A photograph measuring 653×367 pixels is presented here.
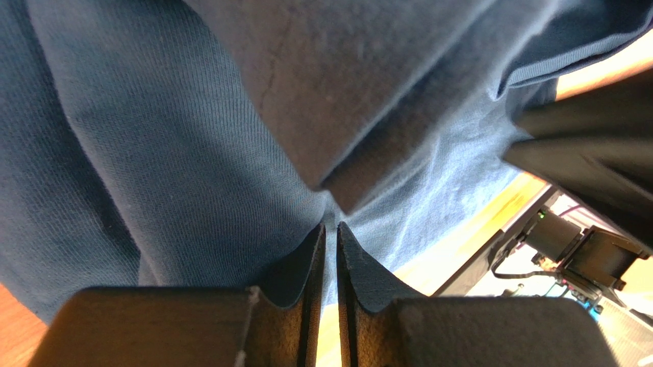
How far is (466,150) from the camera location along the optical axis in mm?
197

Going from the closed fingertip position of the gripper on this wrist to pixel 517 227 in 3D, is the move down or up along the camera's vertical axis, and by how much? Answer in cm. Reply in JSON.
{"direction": "down", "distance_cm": 4.1}

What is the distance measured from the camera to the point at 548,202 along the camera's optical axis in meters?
0.505

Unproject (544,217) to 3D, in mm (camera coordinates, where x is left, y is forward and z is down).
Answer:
(-318, 490, 46)

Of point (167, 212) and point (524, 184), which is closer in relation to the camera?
point (167, 212)

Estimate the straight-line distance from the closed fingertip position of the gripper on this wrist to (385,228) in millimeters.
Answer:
44

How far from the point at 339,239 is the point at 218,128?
0.060 metres

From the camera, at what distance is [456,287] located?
44.9 centimetres

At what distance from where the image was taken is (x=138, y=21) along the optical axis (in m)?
0.068

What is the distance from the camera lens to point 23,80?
6.8 centimetres

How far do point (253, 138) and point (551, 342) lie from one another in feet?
0.288

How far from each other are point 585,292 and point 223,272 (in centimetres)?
49.1

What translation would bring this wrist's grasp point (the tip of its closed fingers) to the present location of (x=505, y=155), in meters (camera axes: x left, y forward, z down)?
(-0.085, 0.010, -0.034)

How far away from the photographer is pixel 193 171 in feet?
0.308

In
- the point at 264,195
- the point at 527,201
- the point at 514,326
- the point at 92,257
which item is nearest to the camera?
the point at 514,326

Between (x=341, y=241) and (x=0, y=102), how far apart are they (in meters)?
0.095

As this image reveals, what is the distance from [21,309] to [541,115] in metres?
0.206

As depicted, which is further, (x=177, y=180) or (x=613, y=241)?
(x=613, y=241)

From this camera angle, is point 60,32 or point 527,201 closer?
point 60,32

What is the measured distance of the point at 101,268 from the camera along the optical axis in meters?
0.093

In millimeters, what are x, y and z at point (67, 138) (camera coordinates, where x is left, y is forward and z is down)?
(62, 77, -11)

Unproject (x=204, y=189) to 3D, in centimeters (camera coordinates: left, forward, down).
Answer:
(3.8, 9.8, 0.1)

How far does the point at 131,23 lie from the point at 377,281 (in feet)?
0.260

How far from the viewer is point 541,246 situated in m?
0.487

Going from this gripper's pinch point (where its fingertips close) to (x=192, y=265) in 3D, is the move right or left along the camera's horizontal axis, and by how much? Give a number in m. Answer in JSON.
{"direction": "left", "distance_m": 0.043}

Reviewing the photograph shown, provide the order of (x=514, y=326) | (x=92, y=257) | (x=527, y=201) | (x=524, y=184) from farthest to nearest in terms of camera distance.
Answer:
(x=527, y=201) > (x=524, y=184) > (x=92, y=257) > (x=514, y=326)

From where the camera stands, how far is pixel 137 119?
0.079 metres
